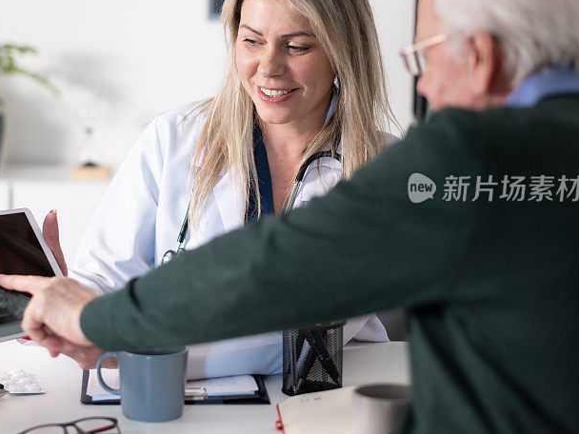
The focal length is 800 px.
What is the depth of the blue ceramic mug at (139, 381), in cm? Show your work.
Edges: (97, 379), (186, 379)
True size: about 14.4 cm
Size in the image = 186 - 97 = 89 px
Distance = focal length * true size / size in the image = 800 * 14.4 / 89 = 129.4 cm
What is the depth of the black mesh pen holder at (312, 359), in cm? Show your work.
Edges: (312, 327), (312, 392)
True size: about 11.8 cm
Size in the image = 392 - 327 = 65 px
Distance = focal length * true size / size in the image = 800 * 11.8 / 65 = 145.2 cm
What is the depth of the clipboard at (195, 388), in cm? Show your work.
Edges: (81, 387), (266, 387)
True size: about 32.5 cm
Size in the image = 266 - 81 = 185 px
Distance = focal length * true size / size in the image = 800 * 32.5 / 185 = 140.5 cm
